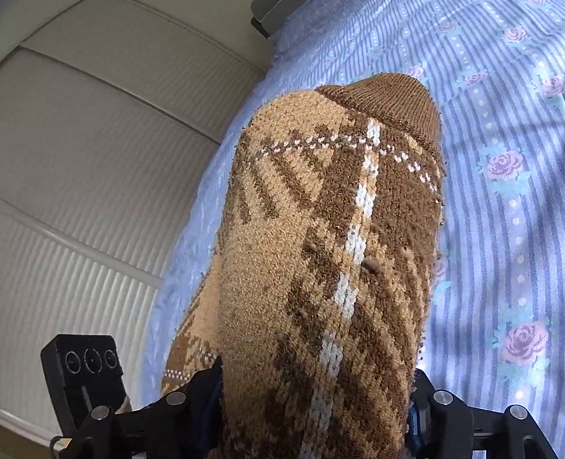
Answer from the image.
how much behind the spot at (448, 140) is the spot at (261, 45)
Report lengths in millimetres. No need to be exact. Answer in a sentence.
Along the viewing axis, the spot at (261, 45) lies beyond the spot at (448, 140) by 1688 mm.
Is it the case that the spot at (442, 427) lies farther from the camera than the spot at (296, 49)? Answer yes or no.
No.
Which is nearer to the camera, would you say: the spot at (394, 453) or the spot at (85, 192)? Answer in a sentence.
Out of the spot at (394, 453) and the spot at (85, 192), closest to the camera is the spot at (394, 453).
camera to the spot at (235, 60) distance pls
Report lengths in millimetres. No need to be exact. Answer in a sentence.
The z-distance from the camera to the spot at (235, 60) is 1916 mm.
